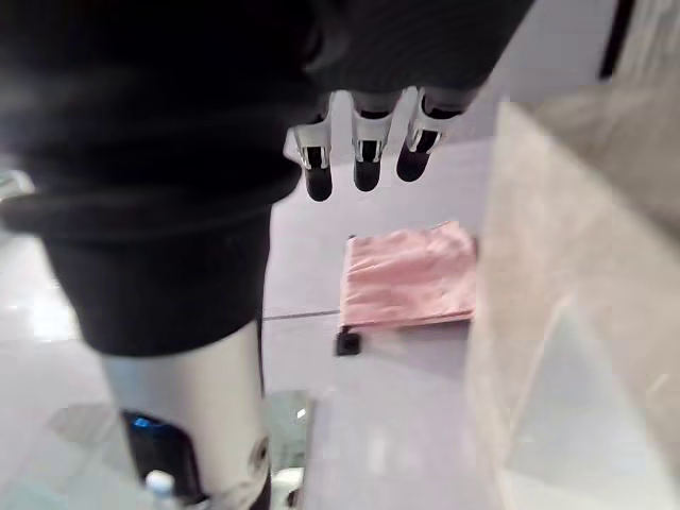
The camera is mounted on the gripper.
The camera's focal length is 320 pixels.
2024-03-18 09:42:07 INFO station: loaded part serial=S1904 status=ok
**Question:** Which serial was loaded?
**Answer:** The serial loaded was S1904.

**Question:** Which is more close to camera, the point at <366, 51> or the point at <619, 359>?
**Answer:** the point at <366, 51>

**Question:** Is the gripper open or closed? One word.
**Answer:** Open

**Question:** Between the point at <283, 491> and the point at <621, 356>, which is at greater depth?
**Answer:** the point at <283, 491>

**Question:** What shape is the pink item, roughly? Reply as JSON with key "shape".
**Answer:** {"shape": "rectangle"}

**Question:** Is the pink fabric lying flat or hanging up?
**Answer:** Lying flat

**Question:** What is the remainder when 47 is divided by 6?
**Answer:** It is 5

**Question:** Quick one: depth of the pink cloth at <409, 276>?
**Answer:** 81.8 centimeters

